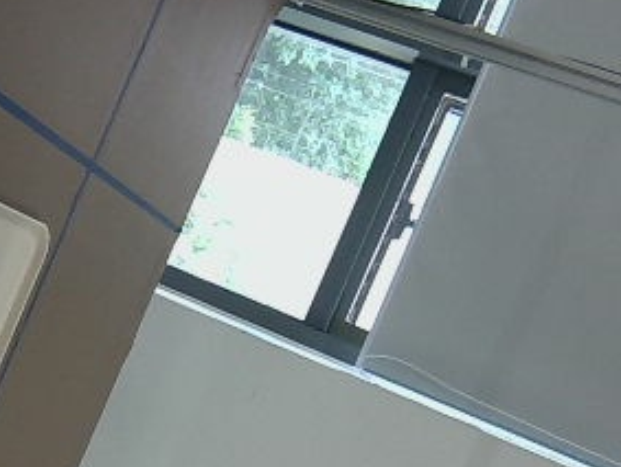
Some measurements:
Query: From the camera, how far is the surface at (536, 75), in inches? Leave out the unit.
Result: 61.3
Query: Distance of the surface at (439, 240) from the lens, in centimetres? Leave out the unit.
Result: 261.1
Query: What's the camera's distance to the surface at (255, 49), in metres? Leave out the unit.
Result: 1.468
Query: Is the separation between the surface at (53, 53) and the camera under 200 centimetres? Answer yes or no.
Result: yes
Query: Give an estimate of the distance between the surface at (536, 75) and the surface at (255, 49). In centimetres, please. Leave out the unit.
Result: 40.9
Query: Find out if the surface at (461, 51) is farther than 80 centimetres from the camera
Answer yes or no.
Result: yes
